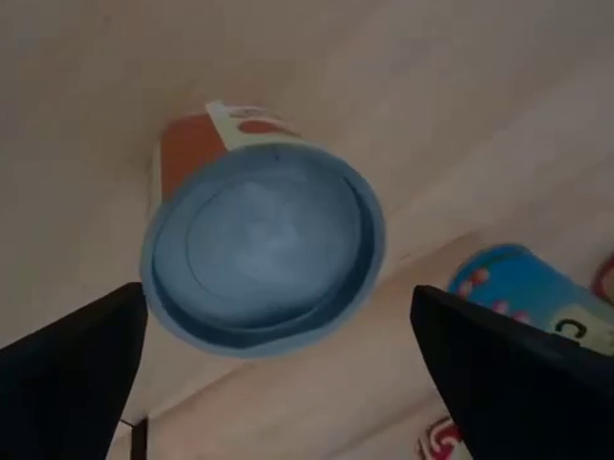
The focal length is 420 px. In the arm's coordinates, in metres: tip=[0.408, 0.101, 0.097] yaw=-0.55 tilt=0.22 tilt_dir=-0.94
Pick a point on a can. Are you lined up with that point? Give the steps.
Can: pixel (265, 248)
Going straight down, the gripper lands at: (277, 286)
Offset right in the picture ≈ -0.004 m
Offset up in the picture ≈ 0.012 m
Picture right, in the arm's axes = (cos(yaw), sin(yaw)) = (cos(-0.55), sin(-0.55)) = (0.853, -0.523)
Picture up, in the arm's axes = (-sin(yaw), cos(yaw)) = (0.523, 0.853)
Move = offset right * picture right + offset up * picture up = -0.004 * (0.853, -0.523) + 0.012 * (0.523, 0.853) = (0.003, 0.012) m
New position = tip + move = (0.408, 0.101) + (0.003, 0.012) = (0.411, 0.113) m
Distance to move = sqrt(0.003^2 + 0.012^2) = 0.012 m
Lined up (within 0.02 m)? 0.012 < 0.02, so yes
